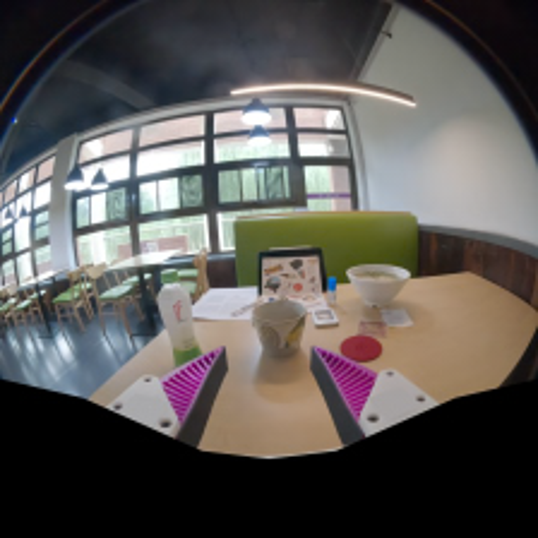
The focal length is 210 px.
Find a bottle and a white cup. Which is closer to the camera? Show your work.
Bottle: at (178, 323), depth ~ 32.2 cm
White cup: at (282, 327), depth ~ 36.0 cm
Depths: 32.2 < 36.0
Closer to the camera: bottle
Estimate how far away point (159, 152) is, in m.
2.724
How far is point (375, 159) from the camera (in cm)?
227.4
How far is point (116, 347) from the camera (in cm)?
170.3
